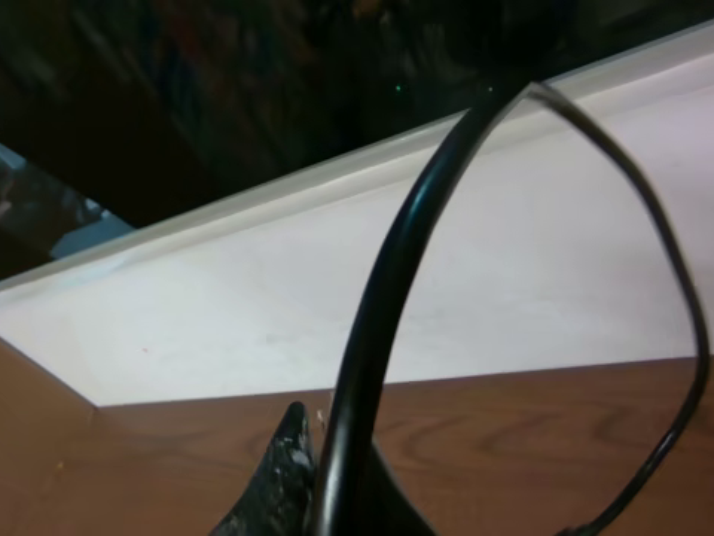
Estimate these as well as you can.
farther from lens, the spot at pixel (616, 416) or the spot at pixel (640, 227) - the spot at pixel (616, 416)
distance from camera to the spot at pixel (36, 472) - 961 mm
real distance the spot at pixel (137, 33) to the spot at pixel (167, 37) - 49 mm
camera proximity the spot at pixel (570, 180) vs the spot at pixel (137, 33) - the spot at pixel (570, 180)
the spot at pixel (167, 37) camera depth - 746 mm
sensor-to-spot at pixel (551, 127) distance - 445 mm
